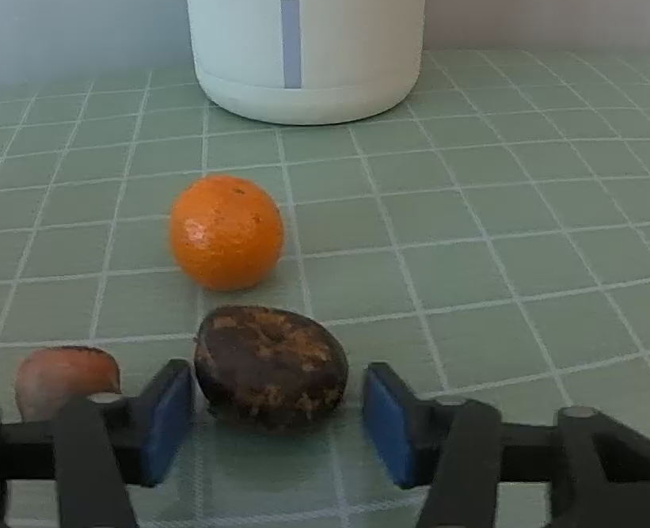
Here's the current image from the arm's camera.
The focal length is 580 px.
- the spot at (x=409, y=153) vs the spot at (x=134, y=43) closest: the spot at (x=409, y=153)
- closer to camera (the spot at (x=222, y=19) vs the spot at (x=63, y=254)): the spot at (x=63, y=254)
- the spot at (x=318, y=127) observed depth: 28.5 cm
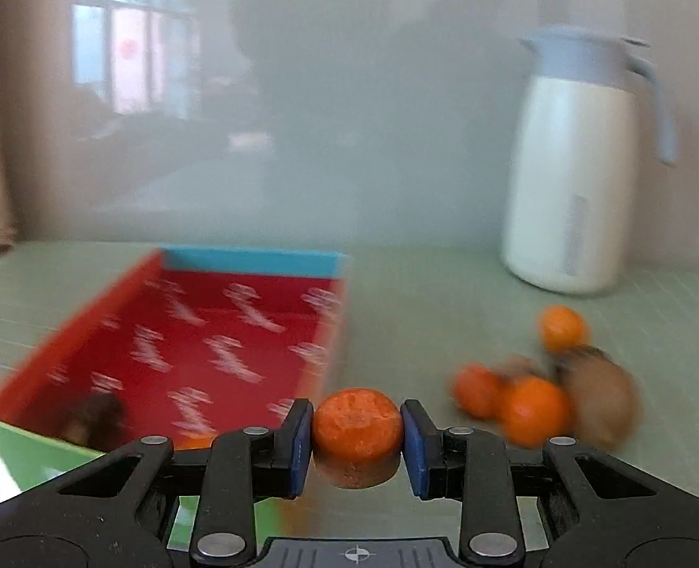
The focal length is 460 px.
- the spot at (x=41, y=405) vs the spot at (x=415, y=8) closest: the spot at (x=41, y=405)
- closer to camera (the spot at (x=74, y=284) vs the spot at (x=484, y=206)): the spot at (x=74, y=284)
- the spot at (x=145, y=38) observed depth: 48.9 cm
